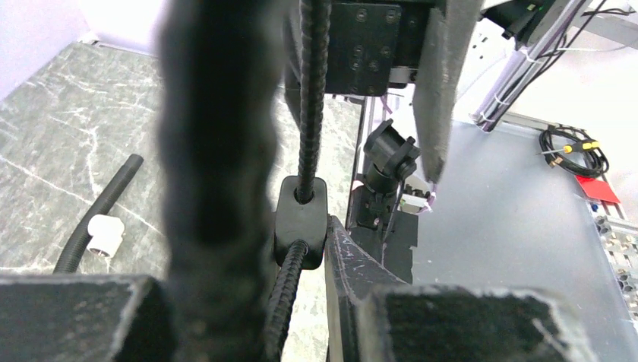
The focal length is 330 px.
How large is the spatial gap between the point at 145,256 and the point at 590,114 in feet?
3.923

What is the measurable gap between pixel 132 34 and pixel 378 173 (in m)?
0.700

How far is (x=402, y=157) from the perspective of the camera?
50.9 cm

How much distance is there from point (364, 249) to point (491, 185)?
13.14 inches

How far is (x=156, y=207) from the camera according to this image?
0.549 meters

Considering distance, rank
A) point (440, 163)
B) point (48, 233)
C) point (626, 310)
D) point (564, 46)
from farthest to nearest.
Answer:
point (564, 46) → point (626, 310) → point (48, 233) → point (440, 163)

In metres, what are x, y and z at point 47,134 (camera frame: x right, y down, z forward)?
(-0.506, -0.086, 0.604)

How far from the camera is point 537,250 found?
0.609 m

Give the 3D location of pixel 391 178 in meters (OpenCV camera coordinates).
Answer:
(0.121, -0.004, 0.548)

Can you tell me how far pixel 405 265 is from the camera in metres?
0.547

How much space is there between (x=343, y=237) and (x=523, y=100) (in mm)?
1011

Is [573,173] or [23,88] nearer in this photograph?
[23,88]

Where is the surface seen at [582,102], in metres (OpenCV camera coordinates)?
(0.749, -0.223, 0.922)

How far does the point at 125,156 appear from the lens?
602 millimetres

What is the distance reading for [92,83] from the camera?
0.699 m

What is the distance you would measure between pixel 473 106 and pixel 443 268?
443 mm

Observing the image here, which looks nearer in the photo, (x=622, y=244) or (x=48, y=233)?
(x=48, y=233)

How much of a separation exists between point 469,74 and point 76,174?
660mm

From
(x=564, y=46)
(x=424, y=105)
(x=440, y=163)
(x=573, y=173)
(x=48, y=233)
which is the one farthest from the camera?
(x=573, y=173)

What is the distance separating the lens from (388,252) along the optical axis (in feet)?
1.831

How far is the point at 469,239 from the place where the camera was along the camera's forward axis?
0.600 metres

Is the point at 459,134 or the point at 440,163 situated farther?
the point at 459,134

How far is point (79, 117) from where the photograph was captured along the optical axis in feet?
2.095
